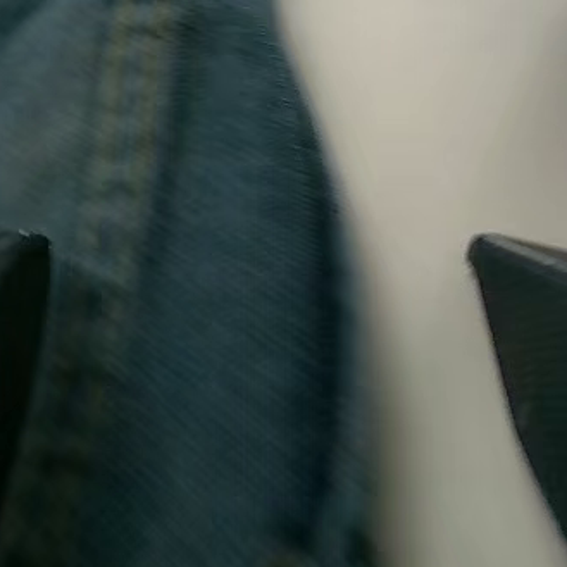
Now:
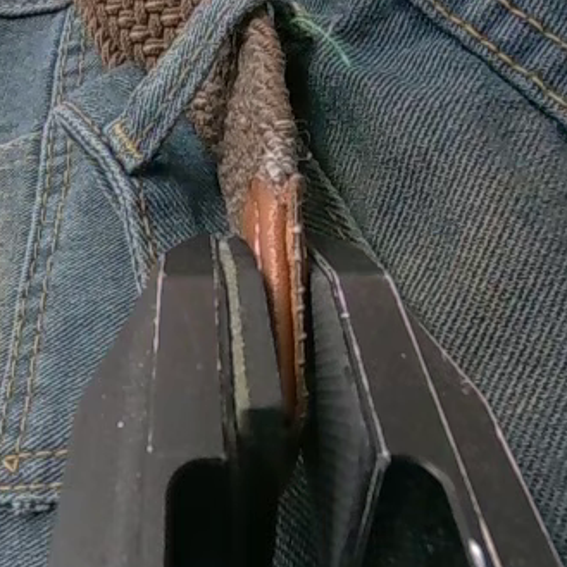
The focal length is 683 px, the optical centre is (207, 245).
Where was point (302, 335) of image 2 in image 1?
moved
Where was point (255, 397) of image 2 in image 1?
on the gripper
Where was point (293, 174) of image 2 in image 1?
moved
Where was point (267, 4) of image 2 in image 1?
moved
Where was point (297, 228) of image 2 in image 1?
moved
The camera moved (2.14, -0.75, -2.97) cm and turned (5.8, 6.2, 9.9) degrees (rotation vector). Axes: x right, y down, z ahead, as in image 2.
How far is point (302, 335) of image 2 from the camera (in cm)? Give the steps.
Match in image 1: it moved, so can't triangulate
Depth ≈ 7.3 cm
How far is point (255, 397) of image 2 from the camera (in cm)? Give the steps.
Match in image 1: it moves with the camera, so can't triangulate
Depth ≈ 6.2 cm
